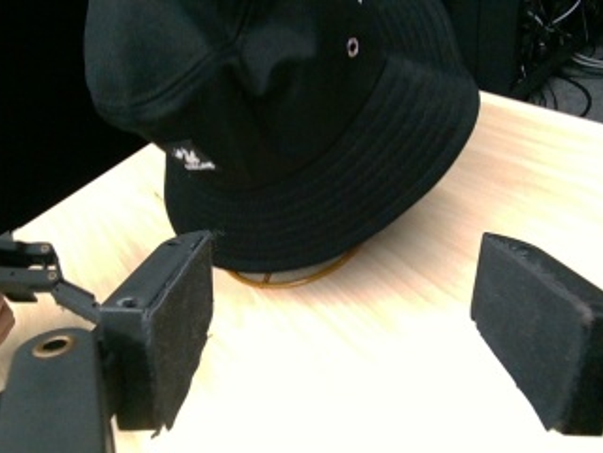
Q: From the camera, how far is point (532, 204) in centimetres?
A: About 33.5 cm
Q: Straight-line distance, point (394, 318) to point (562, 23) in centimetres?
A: About 149.4 cm
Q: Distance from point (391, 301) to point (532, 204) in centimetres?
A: About 14.4 cm
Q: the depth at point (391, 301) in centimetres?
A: About 31.4 cm
